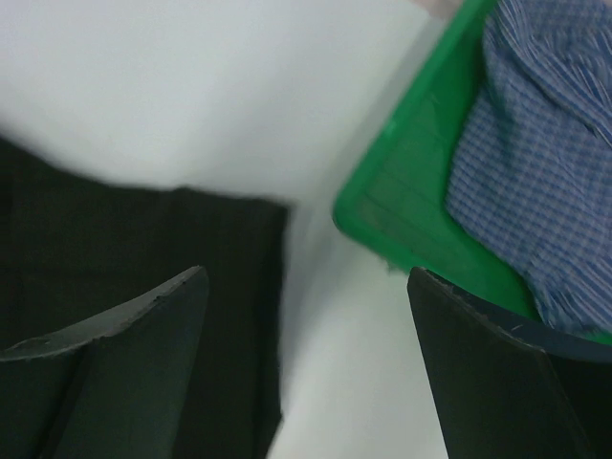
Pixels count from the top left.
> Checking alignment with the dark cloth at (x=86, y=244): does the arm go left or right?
Left.
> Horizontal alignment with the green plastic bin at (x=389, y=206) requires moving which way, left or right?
Right.
